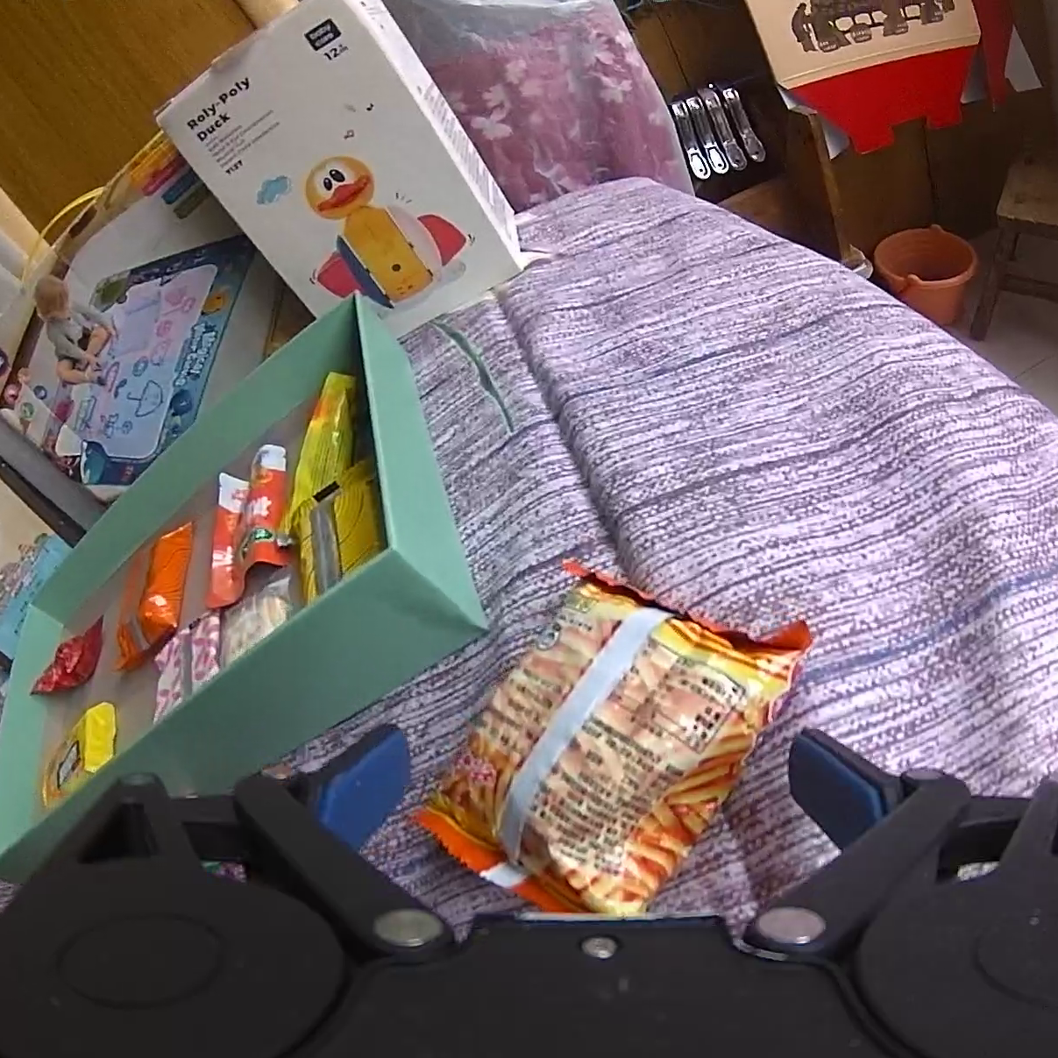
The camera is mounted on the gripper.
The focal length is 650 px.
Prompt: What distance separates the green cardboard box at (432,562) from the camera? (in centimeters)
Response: ~22.2 cm

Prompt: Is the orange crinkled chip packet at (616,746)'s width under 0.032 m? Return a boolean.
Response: false

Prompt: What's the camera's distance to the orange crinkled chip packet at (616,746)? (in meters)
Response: ~0.160 m

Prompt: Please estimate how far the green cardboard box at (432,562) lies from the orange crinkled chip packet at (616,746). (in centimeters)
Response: ~10.0 cm

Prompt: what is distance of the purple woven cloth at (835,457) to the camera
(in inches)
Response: ~9.1 in

